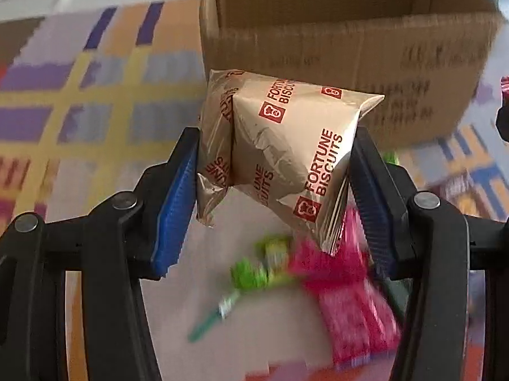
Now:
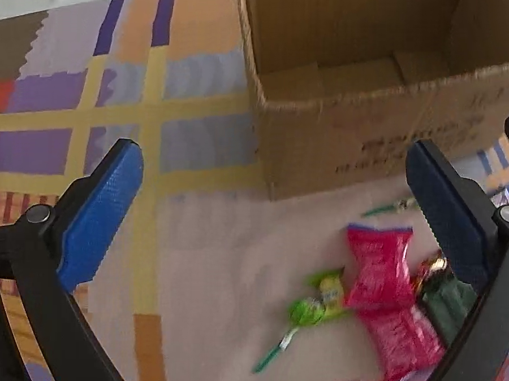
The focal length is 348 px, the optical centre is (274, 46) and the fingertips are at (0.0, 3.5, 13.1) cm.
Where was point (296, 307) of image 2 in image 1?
[237, 263]
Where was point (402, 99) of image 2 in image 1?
[333, 40]
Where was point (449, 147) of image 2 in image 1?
[400, 122]
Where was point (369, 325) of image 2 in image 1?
[316, 297]
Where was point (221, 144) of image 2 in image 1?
[186, 121]
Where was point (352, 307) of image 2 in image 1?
[298, 274]
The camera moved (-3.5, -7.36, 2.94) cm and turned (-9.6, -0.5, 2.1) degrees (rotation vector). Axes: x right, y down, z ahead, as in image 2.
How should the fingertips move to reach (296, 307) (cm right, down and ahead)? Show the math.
Same point in image 1: (237, 263)
Lens distortion: too large to triangulate
Depth ≈ 20.2 cm
Right of the camera ≈ 1.6 cm
Down from the camera ≈ 19.1 cm
From the fingertips = (right, down, depth) − fingertips = (1.6, 19.1, 20.2) − (0.0, 3.5, 13.1) = (1.6, 15.6, 7.1) cm
Would the fingertips close on that exact spot? no
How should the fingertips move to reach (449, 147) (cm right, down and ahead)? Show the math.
Same point in image 1: (400, 122)
Lens distortion: too large to triangulate
Depth ≈ 26.2 cm
Right of the camera ≈ 15.0 cm
Down from the camera ≈ 8.6 cm
From the fingertips = (right, down, depth) − fingertips = (15.0, 8.6, 26.2) − (0.0, 3.5, 13.1) = (15.0, 5.1, 13.1) cm
Would the fingertips close on that exact spot? no
